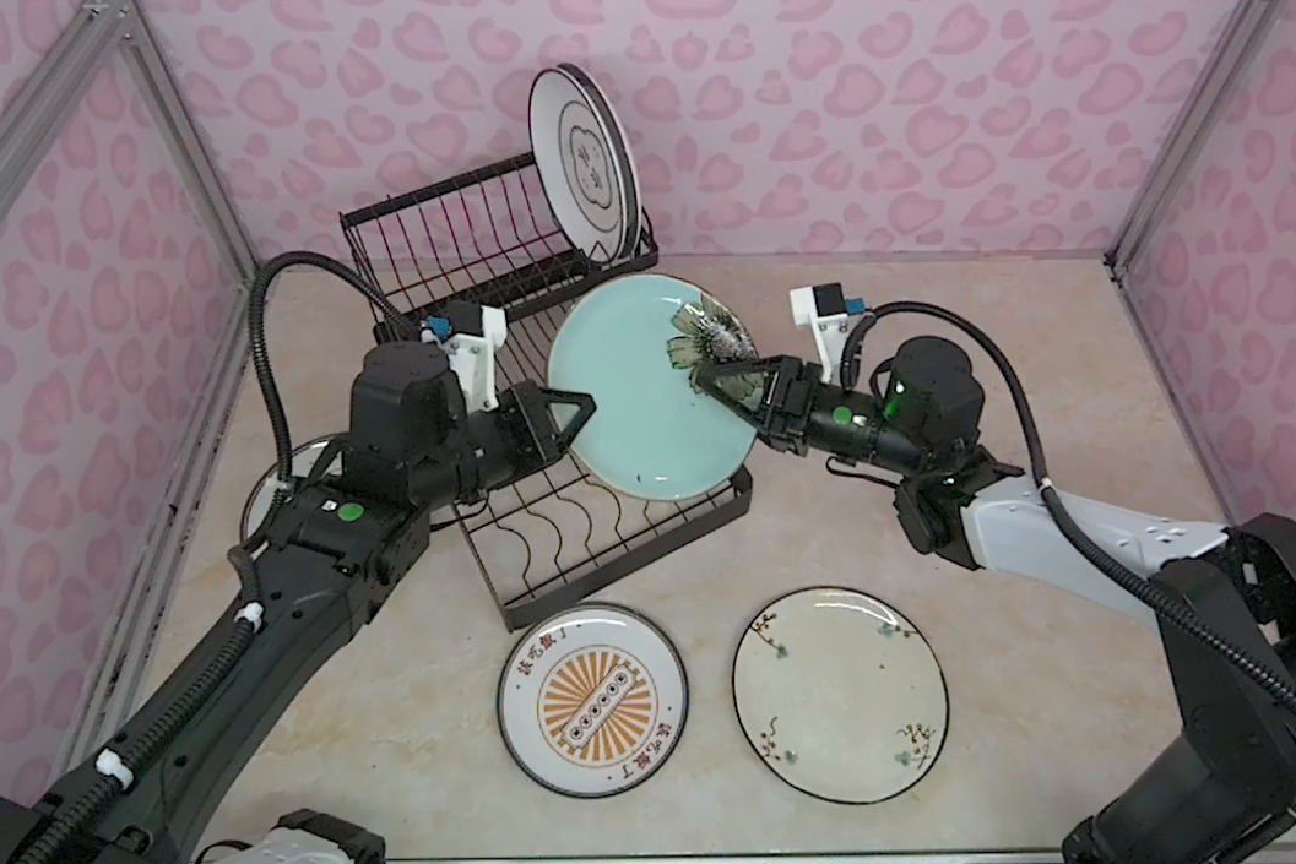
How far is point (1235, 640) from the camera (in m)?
0.469
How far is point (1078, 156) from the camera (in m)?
1.144
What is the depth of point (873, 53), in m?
1.039
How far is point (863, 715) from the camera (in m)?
0.848
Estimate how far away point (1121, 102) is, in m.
1.085
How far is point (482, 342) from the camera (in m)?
0.723
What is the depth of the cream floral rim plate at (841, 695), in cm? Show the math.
Physical span ≈ 21.2 cm
Endpoints: (764, 772), (918, 618)
Span in pixels = sqrt((918 - 764)^2 + (772 - 618)^2) = 218 px
Focal length ≈ 920 px
Distance = focal length * physical span / span in pixels = 920 * 21.2 / 218 = 89.5 cm
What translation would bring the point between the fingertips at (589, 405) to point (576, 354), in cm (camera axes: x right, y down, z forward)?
-1.0, -4.3, -0.3
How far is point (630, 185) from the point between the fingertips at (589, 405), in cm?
20.6
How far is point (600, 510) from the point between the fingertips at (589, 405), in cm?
24.3
